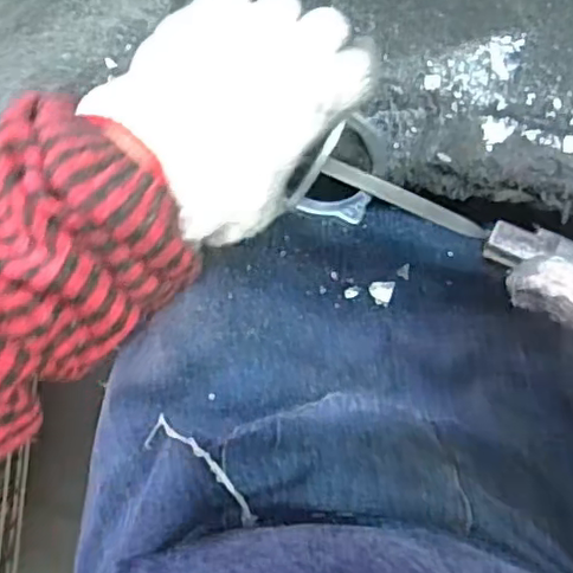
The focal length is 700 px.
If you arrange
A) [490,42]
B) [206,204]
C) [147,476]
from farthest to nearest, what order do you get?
[147,476]
[490,42]
[206,204]

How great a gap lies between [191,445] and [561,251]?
0.223 m

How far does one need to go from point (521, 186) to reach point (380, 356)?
0.469 feet

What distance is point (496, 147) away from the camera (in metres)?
0.388

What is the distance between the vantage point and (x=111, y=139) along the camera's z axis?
0.845 ft

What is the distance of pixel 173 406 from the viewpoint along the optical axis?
1.476ft

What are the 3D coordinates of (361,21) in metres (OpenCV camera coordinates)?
(0.043, -0.152, 0.384)

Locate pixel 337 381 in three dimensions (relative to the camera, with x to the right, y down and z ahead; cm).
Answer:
(3.3, 6.0, 46.5)

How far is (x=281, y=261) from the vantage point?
0.467 meters

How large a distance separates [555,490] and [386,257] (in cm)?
16.7

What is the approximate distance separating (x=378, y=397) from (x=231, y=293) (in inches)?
4.49

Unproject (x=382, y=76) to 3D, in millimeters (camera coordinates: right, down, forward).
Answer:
(55, -121, 388)

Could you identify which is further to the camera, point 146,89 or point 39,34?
point 39,34

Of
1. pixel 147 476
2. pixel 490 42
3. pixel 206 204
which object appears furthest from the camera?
pixel 147 476

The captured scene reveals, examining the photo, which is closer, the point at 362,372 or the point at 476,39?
the point at 476,39

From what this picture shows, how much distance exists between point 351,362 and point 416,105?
0.554 ft

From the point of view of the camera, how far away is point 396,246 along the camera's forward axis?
470 mm

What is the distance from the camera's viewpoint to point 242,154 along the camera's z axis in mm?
294

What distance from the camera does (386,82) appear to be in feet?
1.275

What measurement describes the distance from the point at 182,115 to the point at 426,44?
165 mm

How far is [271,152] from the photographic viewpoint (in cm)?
29.5

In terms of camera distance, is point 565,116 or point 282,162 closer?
point 282,162

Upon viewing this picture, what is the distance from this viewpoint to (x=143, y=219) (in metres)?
0.245
